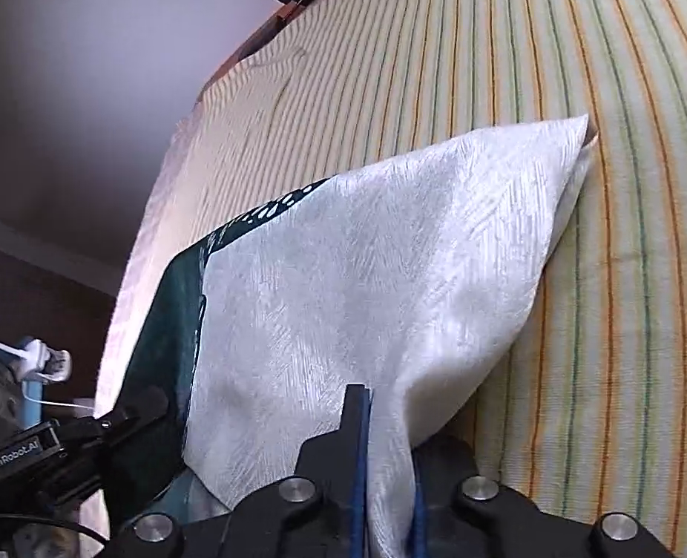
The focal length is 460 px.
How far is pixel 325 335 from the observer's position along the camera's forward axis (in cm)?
13.6

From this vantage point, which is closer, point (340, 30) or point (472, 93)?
point (472, 93)

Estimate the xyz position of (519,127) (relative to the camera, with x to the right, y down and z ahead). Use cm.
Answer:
(4.9, -4.3, 11.7)

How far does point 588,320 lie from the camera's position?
10.0cm

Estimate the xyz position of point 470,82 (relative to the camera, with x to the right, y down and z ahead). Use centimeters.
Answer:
(4.8, -7.6, 16.0)

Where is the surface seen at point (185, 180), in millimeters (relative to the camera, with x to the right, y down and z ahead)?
(-150, -92, 406)

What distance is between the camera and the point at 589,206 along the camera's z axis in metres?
0.109

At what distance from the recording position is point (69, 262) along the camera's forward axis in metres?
1.463

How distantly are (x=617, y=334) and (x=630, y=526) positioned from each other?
1.92 inches

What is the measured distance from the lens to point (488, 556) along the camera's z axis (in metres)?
0.061

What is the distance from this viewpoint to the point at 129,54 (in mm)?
534

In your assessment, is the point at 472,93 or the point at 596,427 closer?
the point at 596,427

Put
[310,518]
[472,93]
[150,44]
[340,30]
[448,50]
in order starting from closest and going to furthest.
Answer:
[310,518], [472,93], [448,50], [340,30], [150,44]

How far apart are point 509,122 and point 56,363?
0.722m

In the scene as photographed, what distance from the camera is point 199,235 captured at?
0.316 m

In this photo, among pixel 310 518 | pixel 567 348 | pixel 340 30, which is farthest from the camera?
pixel 340 30

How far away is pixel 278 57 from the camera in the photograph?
34.1 cm

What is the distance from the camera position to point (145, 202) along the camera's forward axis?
989 millimetres

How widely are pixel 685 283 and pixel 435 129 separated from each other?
0.110 m

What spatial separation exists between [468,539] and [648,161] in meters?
0.102

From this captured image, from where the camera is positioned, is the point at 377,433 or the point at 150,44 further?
the point at 150,44

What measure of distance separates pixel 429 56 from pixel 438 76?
1.7 centimetres

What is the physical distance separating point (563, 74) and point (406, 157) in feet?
0.203
